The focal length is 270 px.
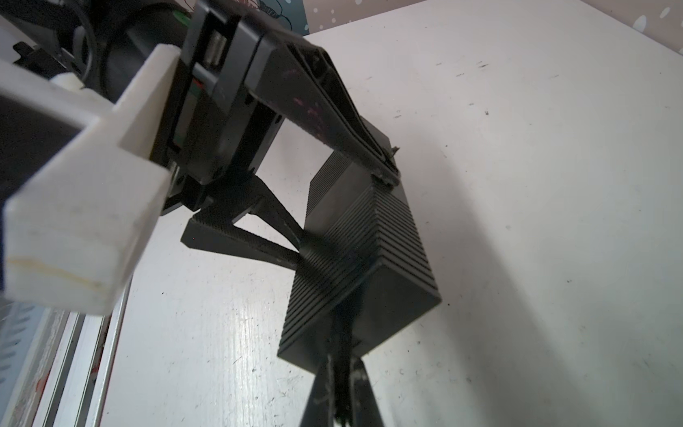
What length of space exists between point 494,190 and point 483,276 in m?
0.09

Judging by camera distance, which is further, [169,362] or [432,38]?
[432,38]

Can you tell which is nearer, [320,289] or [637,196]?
[320,289]

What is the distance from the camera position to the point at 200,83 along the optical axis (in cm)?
11.2

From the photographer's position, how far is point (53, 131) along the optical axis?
6.3 cm

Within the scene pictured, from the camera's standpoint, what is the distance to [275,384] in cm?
21.9

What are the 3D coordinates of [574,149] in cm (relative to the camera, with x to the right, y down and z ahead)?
(25.2, -6.5, 29.6)

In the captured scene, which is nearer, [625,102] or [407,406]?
[407,406]

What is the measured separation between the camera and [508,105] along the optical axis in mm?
346

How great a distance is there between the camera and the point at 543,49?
1.302 feet

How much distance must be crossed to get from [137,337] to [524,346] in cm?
33.6

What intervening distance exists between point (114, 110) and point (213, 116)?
44 mm

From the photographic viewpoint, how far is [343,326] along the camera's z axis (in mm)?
100

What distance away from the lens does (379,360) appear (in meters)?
0.22

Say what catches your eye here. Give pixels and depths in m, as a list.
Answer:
- switch (360, 247): 0.103 m

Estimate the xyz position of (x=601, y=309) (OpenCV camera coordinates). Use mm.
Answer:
(203, 70, 212)

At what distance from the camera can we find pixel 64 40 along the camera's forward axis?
0.13 meters

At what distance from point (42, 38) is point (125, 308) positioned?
0.773ft
